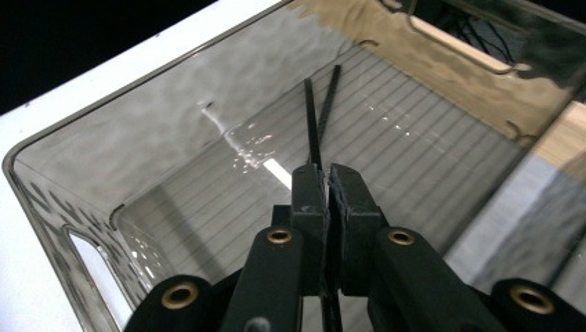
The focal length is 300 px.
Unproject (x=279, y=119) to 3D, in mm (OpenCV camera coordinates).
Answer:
(-9, -36, 227)

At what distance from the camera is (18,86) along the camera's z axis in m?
0.269

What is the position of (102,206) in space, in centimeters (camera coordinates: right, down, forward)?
(-11.8, 2.5, 18.6)

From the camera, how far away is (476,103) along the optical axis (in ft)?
0.730

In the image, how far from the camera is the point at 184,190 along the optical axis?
203 mm

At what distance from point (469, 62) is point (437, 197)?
0.338 ft

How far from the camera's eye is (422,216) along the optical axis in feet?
0.616

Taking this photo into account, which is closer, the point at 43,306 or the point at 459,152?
the point at 43,306

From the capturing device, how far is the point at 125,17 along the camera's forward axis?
0.300 m

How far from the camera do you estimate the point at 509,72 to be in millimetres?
198

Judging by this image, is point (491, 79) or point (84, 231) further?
point (491, 79)

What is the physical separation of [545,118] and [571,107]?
0.015 meters

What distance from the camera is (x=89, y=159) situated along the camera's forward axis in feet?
0.525

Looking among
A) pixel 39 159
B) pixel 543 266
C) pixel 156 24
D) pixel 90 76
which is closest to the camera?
pixel 39 159

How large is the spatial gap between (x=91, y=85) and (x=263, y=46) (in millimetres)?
165

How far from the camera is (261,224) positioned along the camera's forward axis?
18.8 cm

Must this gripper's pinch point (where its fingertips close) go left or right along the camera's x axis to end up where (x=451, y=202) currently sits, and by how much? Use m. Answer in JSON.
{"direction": "right", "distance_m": 0.093}

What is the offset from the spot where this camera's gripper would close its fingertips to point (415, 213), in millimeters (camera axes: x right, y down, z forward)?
(69, 21, 76)

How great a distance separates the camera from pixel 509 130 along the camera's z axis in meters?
0.212

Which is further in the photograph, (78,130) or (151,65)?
(151,65)

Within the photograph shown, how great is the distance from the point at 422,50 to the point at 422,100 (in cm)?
4.1

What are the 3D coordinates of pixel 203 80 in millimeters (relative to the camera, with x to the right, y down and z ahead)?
(-53, -52, 180)

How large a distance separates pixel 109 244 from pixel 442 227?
7.68 inches

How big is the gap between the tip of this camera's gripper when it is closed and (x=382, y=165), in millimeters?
108

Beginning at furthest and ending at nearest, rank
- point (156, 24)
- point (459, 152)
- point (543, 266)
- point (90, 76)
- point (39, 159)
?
point (156, 24) → point (90, 76) → point (459, 152) → point (543, 266) → point (39, 159)

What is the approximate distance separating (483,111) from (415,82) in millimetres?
54

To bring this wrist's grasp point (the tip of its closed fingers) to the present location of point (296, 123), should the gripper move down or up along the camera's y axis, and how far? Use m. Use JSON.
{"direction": "up", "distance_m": 0.040}
